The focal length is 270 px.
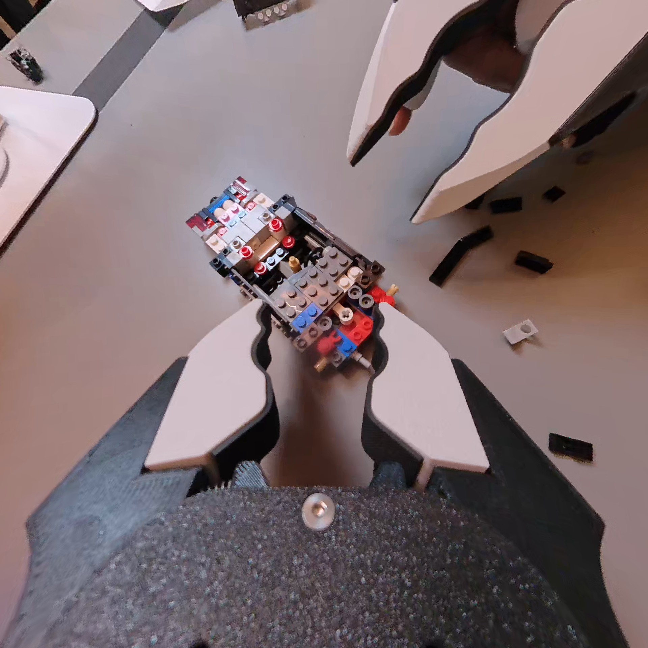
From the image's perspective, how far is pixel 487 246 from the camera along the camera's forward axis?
0.167m

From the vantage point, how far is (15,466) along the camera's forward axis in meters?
0.162

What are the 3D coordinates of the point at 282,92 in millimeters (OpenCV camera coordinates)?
(-35, -196, 230)

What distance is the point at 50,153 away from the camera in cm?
23.9

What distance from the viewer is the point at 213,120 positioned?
0.231m

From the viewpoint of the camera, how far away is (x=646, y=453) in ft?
0.413

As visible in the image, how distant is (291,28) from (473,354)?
331 mm

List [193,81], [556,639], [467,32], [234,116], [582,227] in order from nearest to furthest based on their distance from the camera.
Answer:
1. [556,639]
2. [467,32]
3. [582,227]
4. [234,116]
5. [193,81]

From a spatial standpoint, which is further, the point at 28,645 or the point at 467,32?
the point at 467,32

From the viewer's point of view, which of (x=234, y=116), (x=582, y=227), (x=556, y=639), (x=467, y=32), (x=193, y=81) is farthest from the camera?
(x=193, y=81)

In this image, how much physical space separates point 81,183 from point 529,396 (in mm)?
357

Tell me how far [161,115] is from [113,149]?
51mm

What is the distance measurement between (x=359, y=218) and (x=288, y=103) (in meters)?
0.130

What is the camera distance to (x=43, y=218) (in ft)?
0.727

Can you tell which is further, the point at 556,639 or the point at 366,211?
the point at 366,211

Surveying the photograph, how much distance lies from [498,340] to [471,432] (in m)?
0.103

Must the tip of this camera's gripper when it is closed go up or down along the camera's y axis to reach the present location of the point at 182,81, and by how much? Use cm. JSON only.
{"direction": "up", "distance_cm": 21.5}

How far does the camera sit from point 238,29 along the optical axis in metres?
0.265

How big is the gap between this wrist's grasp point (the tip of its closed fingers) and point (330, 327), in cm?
1.3

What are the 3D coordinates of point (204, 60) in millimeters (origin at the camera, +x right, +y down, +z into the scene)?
(-113, -249, 257)

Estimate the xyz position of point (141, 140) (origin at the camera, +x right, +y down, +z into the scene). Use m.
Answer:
(-0.158, -0.159, 0.235)

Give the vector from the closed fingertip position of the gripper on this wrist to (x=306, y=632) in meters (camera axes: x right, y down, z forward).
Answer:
(-0.001, 0.051, -0.107)

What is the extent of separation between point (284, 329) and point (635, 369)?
18.1 centimetres

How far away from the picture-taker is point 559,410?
0.136 m

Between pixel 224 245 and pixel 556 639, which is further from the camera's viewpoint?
pixel 224 245

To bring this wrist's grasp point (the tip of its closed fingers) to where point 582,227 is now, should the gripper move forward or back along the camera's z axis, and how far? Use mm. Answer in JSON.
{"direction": "forward", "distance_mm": 19}

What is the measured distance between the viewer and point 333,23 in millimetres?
249
